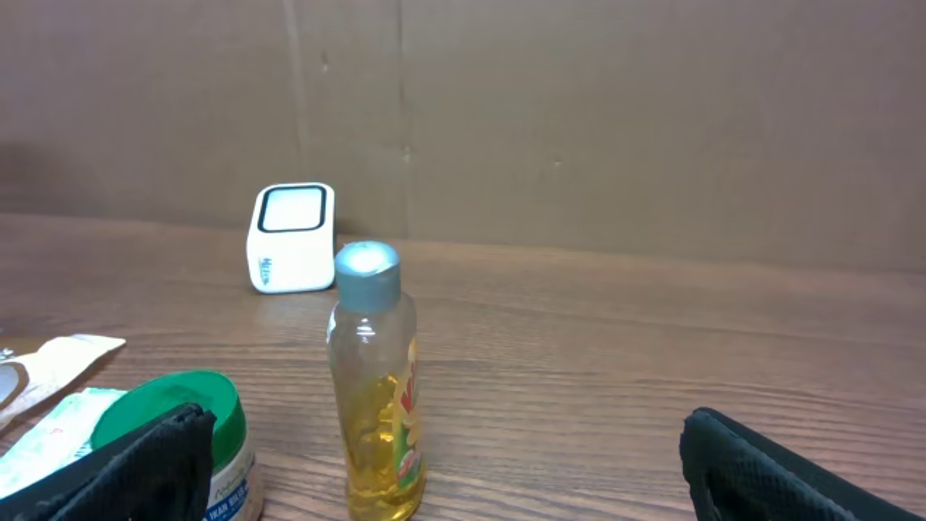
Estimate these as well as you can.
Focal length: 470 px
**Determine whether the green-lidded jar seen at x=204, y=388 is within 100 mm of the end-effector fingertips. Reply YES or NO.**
NO.

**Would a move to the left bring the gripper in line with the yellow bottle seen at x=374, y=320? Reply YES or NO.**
YES.

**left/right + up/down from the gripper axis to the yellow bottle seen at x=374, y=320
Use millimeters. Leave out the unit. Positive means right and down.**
(-41, 49)

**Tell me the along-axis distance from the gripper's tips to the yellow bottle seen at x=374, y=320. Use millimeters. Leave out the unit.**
120

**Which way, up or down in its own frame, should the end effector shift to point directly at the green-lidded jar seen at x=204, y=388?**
down

